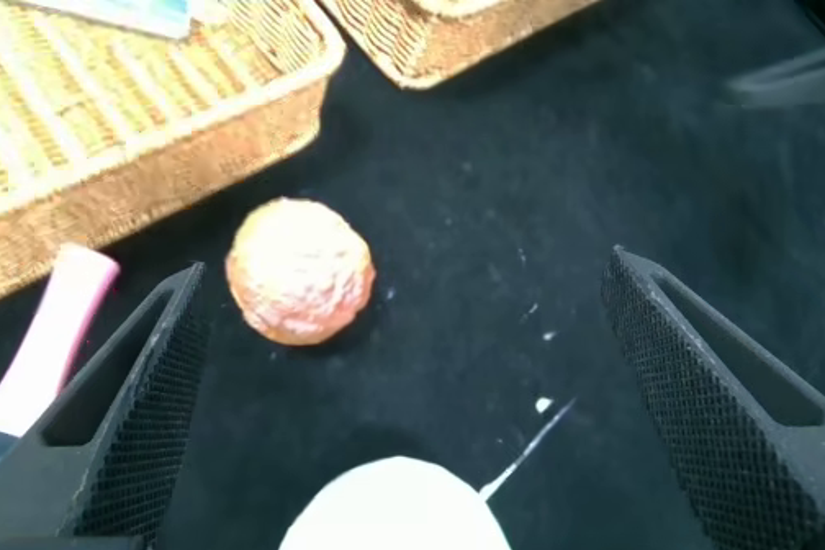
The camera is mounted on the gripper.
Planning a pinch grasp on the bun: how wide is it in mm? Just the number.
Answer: 74
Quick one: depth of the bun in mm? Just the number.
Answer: 247
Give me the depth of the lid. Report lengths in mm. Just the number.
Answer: 226
